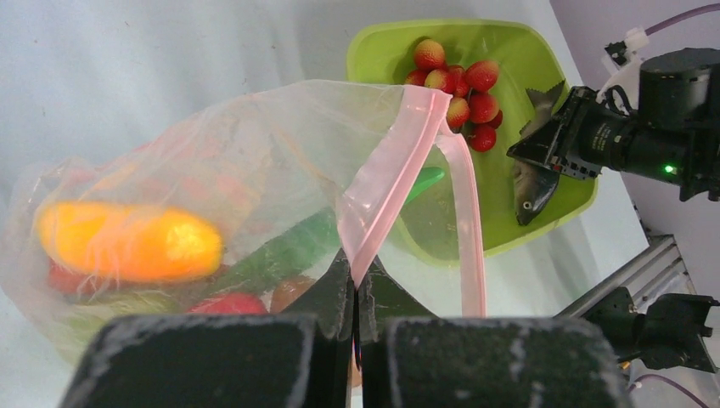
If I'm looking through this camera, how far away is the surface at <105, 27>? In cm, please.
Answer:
about 35.0 centimetres
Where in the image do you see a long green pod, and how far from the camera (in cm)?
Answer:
<289, 251>, 30.4 centimetres
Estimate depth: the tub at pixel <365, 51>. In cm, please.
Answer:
about 41.2 centimetres
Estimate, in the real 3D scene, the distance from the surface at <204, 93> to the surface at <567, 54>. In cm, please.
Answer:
about 66.4 centimetres
